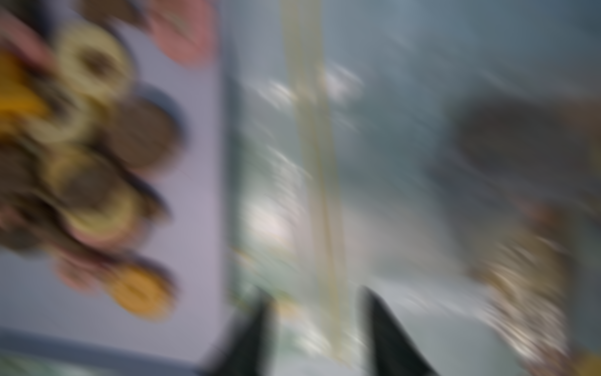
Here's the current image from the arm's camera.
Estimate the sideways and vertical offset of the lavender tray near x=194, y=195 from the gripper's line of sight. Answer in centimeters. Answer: 7.3 to the left, then 2.5 up
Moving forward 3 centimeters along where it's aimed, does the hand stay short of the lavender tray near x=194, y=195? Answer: Yes
